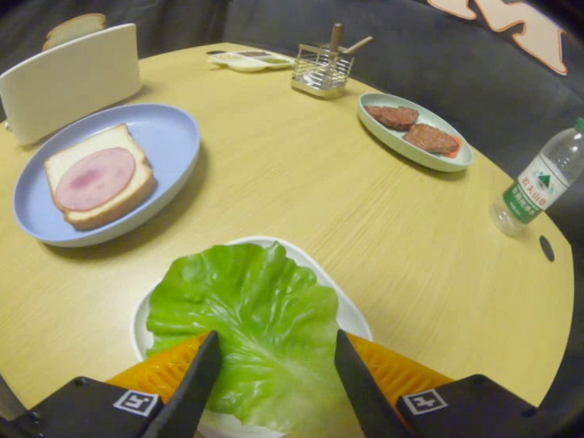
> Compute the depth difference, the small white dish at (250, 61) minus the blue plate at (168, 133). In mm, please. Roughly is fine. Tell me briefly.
203mm more distance.
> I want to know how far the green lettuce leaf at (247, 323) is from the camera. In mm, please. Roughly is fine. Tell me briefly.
Roughly 140mm from the viewpoint.
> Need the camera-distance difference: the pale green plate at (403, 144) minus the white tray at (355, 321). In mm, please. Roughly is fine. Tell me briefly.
By about 133mm.
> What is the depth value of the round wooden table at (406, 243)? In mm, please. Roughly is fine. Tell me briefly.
That's 230mm.
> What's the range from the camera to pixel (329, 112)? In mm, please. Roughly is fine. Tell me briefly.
It's about 371mm away.
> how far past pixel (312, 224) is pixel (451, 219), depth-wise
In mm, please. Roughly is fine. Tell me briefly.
It's 37mm deeper.
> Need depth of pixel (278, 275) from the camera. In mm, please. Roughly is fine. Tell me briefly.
It's 162mm away.
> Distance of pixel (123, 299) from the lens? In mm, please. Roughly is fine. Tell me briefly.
The camera is 150mm from pixel (123, 299).
